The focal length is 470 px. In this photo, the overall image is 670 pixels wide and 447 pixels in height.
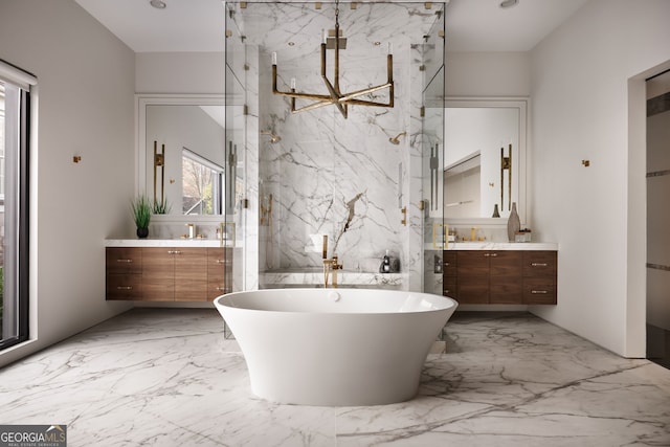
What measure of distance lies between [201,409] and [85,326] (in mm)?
2459

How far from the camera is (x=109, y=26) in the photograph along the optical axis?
15.5ft

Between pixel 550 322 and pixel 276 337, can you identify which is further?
pixel 550 322

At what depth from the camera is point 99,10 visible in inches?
172

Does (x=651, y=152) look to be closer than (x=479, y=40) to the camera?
Yes

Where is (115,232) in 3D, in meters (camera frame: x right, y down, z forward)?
(-2.33, 0.10, 5.05)

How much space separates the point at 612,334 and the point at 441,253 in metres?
1.53

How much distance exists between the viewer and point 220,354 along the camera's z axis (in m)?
3.75

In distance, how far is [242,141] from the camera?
3982 mm

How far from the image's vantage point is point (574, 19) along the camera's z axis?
4.38 metres

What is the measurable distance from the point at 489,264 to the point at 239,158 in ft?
8.83

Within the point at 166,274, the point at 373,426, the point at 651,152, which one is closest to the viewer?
the point at 373,426

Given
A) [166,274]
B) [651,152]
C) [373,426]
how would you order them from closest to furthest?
[373,426] < [651,152] < [166,274]

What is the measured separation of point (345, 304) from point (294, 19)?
231cm

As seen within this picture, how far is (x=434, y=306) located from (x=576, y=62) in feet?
9.21

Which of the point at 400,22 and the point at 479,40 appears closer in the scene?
the point at 400,22

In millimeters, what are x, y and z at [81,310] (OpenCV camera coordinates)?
(-2349, 804, 4387)

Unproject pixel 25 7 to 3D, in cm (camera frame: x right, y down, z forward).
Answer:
(-232, -161, 355)

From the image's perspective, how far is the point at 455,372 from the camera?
332cm

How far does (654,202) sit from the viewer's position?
349 centimetres

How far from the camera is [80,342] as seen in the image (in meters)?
4.04

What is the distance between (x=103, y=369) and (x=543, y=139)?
459 centimetres

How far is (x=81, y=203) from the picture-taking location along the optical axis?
14.3 ft
